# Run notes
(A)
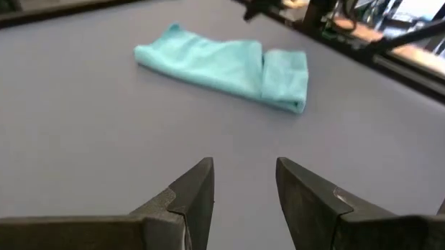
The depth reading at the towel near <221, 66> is 43 centimeters.
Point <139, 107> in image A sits 35 centimeters from the camera.
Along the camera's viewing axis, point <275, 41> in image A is 55 centimeters out.
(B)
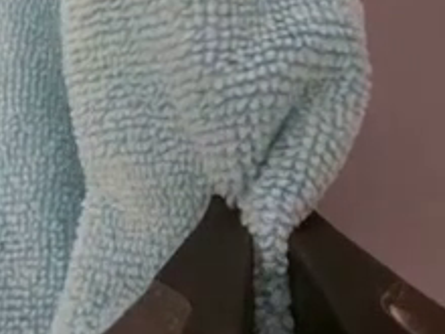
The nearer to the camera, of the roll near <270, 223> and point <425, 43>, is the roll near <270, 223>.
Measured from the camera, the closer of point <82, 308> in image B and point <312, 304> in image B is point <312, 304> in image B.
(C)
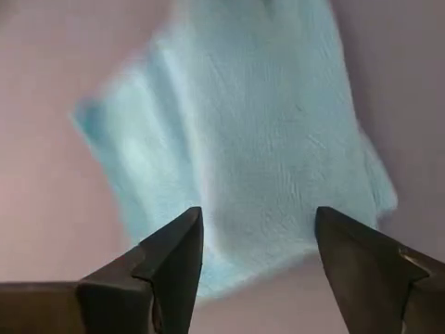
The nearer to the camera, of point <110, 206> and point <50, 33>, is point <110, 206>.
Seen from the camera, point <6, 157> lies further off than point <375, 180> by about 14 centimeters.
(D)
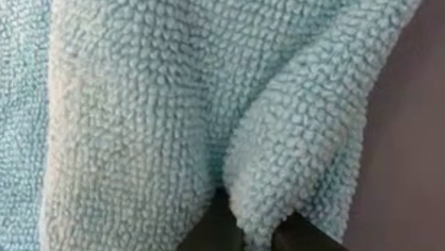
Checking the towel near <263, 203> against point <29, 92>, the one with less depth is the towel near <263, 203>.
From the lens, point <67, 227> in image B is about 13 centimeters away.
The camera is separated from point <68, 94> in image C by 22 centimeters.
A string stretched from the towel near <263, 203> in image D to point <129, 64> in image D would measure 4 centimeters.
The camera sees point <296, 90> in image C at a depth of 13 centimeters.
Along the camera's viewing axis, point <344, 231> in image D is 10 centimeters out.
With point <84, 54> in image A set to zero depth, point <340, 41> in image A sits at 9 centimeters.
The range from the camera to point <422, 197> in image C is 11 centimeters.
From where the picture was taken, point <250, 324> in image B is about 7 centimeters away.
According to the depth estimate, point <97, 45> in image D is 10 centimeters from the camera.
